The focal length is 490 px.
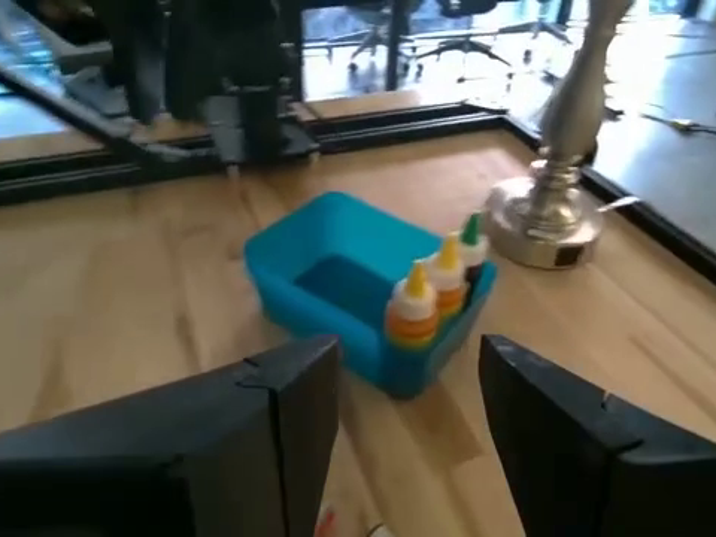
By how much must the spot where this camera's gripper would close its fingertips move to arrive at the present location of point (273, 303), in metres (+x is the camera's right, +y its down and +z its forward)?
(-0.083, 0.010, 0.294)

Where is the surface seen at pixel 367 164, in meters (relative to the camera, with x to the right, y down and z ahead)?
(0.013, -0.139, 0.651)

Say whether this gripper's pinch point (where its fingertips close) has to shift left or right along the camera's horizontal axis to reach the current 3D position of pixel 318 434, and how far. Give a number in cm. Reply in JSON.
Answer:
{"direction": "left", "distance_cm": 2.1}

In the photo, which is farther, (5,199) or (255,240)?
(5,199)

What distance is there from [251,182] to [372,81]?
2.60m

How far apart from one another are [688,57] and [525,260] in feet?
13.91

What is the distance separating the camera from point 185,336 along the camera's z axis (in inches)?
16.42

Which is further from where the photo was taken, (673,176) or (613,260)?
(673,176)

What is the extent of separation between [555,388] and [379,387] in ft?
1.03

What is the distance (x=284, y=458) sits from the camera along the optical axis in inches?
2.54

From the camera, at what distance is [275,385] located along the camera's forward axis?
7.1 centimetres

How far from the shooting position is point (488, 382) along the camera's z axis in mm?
97

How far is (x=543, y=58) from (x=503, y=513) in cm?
372.0

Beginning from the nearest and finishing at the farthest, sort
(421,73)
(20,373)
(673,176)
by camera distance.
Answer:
(20,373) → (673,176) → (421,73)

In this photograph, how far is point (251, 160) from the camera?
0.62m

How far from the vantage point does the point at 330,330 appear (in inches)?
14.87

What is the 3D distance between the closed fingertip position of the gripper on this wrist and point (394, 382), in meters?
0.26

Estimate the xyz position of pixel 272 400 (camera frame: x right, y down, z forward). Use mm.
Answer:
(-12, 18, 66)

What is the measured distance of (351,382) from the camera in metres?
0.39

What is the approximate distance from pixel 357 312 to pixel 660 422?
0.38m

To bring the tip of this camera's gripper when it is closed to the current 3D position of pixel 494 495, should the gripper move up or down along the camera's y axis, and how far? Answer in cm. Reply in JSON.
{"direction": "down", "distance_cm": 13.2}

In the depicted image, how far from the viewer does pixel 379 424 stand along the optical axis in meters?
0.36

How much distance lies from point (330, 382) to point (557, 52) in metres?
3.98

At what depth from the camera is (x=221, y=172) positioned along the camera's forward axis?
62.3 cm

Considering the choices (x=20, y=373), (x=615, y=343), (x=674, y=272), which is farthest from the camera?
(x=674, y=272)

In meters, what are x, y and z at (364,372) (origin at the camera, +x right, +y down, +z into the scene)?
(0.006, 0.081, 0.381)
